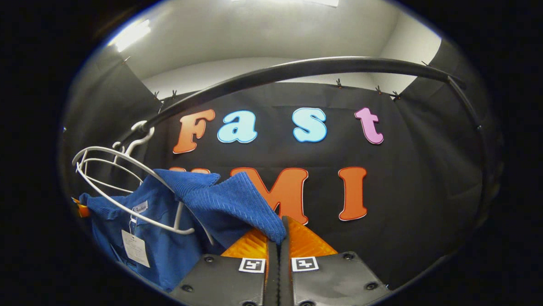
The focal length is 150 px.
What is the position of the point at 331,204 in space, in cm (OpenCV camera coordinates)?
(26.3, 26.0, 56.5)

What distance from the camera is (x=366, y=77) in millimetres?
1251

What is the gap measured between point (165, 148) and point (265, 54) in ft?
5.87

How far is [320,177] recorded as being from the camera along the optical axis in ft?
2.06

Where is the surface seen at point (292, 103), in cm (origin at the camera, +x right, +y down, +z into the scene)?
(12.8, -35.2, 85.7)

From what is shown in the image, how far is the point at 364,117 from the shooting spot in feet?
2.49

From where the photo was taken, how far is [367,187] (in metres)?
0.58

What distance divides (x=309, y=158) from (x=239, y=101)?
62.8cm

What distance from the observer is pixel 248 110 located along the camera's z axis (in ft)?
2.83

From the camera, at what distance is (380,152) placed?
64.6 cm

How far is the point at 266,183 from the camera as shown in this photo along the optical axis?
64.0 centimetres

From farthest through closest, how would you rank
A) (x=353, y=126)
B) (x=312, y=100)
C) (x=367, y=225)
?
(x=312, y=100), (x=353, y=126), (x=367, y=225)

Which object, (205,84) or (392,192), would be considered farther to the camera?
(205,84)

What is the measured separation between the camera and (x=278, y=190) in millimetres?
620

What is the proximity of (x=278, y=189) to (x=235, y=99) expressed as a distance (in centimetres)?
73.6

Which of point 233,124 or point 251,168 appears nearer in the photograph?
point 251,168

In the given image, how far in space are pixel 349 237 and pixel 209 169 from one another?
785mm

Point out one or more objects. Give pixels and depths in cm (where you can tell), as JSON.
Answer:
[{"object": "black rail", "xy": [302, 70], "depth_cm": 11.9}, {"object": "hanger", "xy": [125, 153]}, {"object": "jacket", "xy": [220, 200]}]
